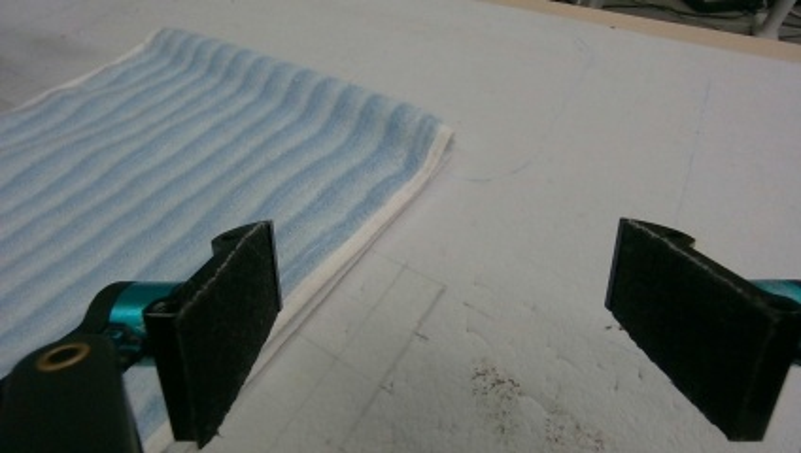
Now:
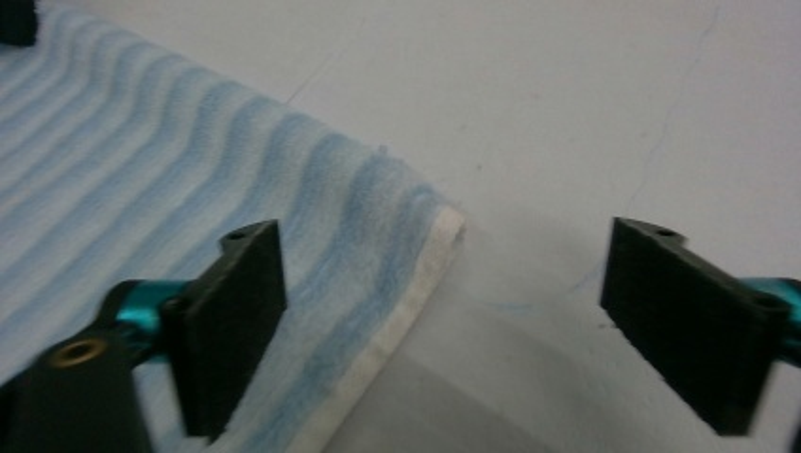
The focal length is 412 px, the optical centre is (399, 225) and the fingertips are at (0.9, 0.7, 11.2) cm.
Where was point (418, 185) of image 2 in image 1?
[430, 114]
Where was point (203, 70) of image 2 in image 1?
[293, 62]
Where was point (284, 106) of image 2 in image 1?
[349, 79]
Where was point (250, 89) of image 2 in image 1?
[326, 72]
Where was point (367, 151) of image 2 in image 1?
[398, 101]
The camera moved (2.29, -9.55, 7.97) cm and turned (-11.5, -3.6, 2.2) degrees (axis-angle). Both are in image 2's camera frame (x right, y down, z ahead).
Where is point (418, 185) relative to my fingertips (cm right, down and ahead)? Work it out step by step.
Match in image 1: (430, 114)
Lens distortion: small
With the camera's turn undone = (430, 114) rotated by (11.5, 3.6, -2.2) degrees = (453, 16)
Shift in y = 16 - 185 = -169 px
Pixels from centre = 16 - 225 = -209 px
Depth = (focal length * move down - pixels from centre * move ahead) / shift = (412 * (-9.55) - (-209) * 7.97) / (-169) = (-3934.6 - (-1665.73)) / (-169) = -2268.87 / (-169) = 13.4 cm
Right of the camera = (x - centre x) * depth / focal length = (418 - 399) * 13.4 / 412 = 0.6 cm
Down from the camera = (y - centre y) * depth / focal length = (185 - 225) * 13.4 / 412 = -1.3 cm
From the fingertips = (right, down, depth) - fingertips = (0.6, -1.3, 13.4) - (0.9, 0.7, 11.2) = (-0.3, -2.0, 2.2) cm
Is that point where the fingertips would close? no
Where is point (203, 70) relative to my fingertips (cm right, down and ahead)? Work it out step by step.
Match in image 1: (293, 62)
Lens distortion: small
With the camera's turn undone = (293, 62) rotated by (11.5, 3.6, -2.2) degrees = (302, -36)
Shift in y = -36 - 70 = -106 px
Pixels from centre = -36 - 225 = -261 px
Depth = (focal length * move down - pixels from centre * move ahead) / shift = (412 * (-9.55) - (-261) * 7.97) / (-106) = (-3934.6 - (-2080.17)) / (-106) = -1854.43 / (-106) = 17.5 cm
Right of the camera = (x - centre x) * depth / focal length = (203 - 399) * 17.5 / 412 = -8.3 cm
Down from the camera = (y - centre y) * depth / focal length = (70 - 225) * 17.5 / 412 = -6.6 cm
From the fingertips = (right, down, depth) - fingertips = (-8.3, -6.6, 17.5) - (0.9, 0.7, 11.2) = (-9.2, -7.3, 6.3) cm
Is that point where the fingertips would close? no
